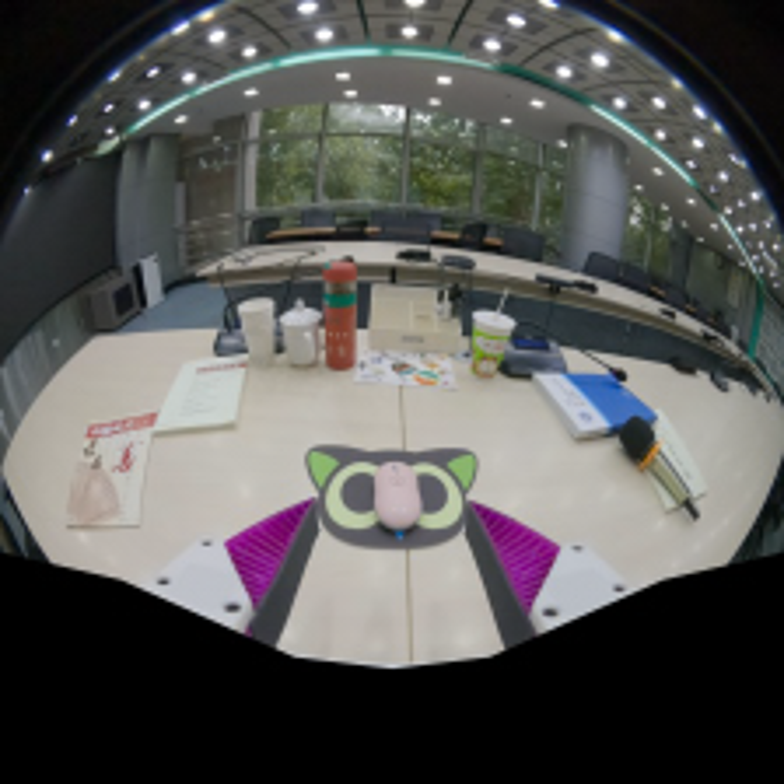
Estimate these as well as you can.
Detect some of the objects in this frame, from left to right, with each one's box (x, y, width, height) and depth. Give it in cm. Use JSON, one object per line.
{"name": "white booklet", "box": [154, 354, 94, 80], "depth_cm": 52.9}
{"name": "black microphone", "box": [214, 262, 34, 95], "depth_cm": 67.3}
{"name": "white lidded mug", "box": [238, 298, 38, 70], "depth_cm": 56.4}
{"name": "white lidded mug", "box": [280, 298, 42, 70], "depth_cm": 57.9}
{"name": "cat-shaped mouse pad", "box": [304, 444, 176, 106], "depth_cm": 41.2}
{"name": "red thermos bottle", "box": [322, 259, 35, 112], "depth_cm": 54.2}
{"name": "colorful sticker sheet", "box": [354, 350, 104, 38], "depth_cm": 66.7}
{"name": "beige storage box", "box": [368, 284, 94, 70], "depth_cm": 73.4}
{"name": "pink computer mouse", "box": [374, 462, 50, 70], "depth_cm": 36.1}
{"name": "white paper cup", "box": [472, 312, 42, 66], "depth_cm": 57.4}
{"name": "blue folder", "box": [567, 374, 91, 60], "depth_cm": 58.1}

